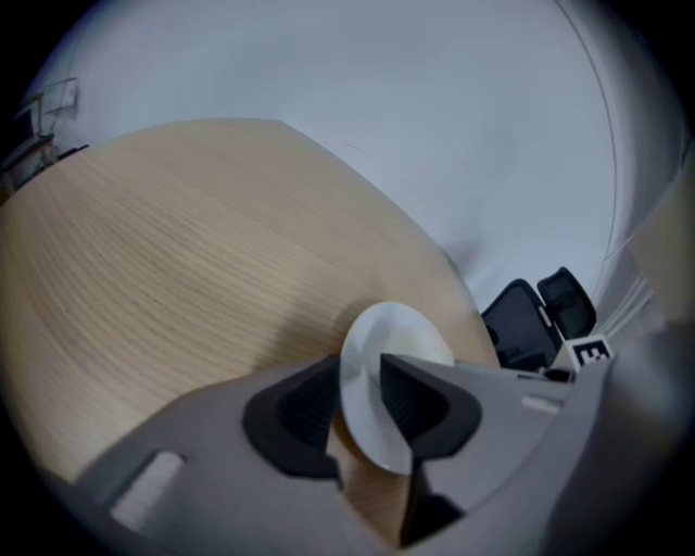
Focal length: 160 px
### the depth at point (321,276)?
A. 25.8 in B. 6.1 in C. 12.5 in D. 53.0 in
B

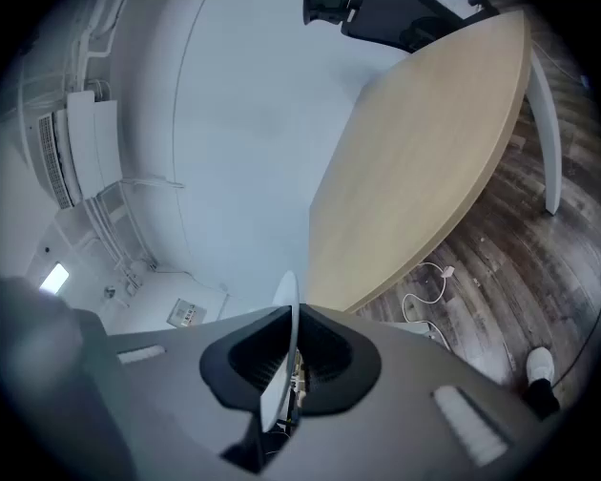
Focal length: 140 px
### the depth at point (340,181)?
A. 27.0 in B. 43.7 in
A

